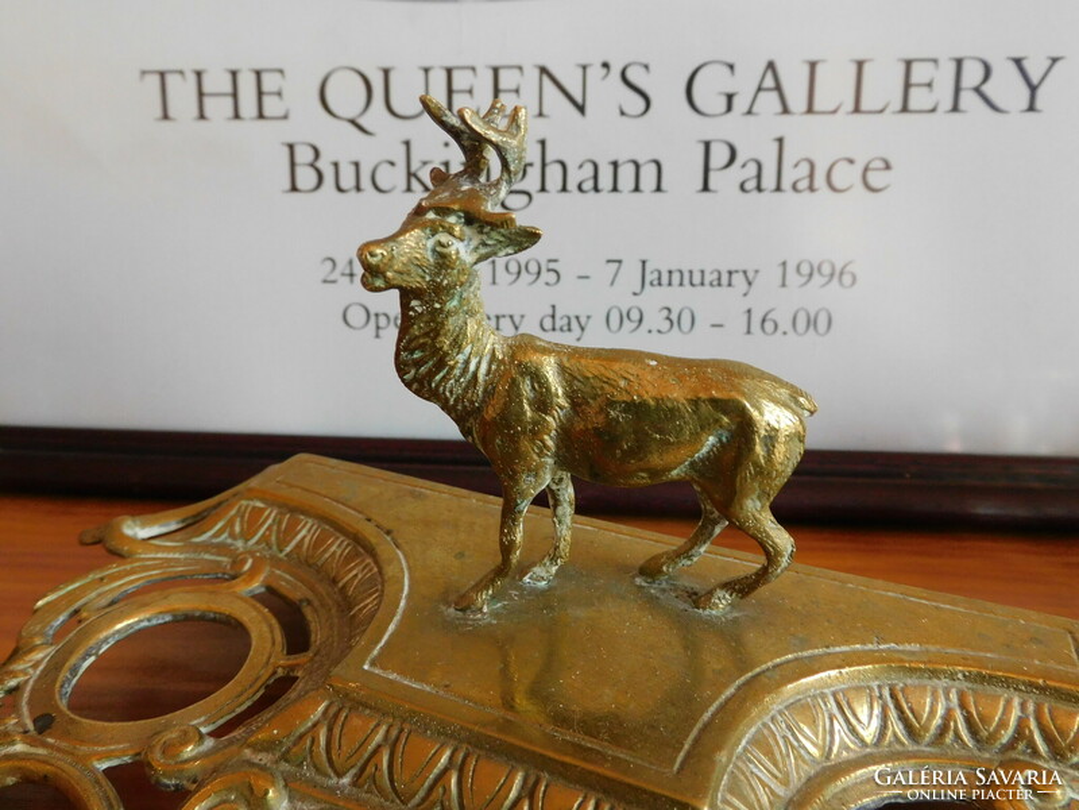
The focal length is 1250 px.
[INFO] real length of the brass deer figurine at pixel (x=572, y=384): 8.8 cm
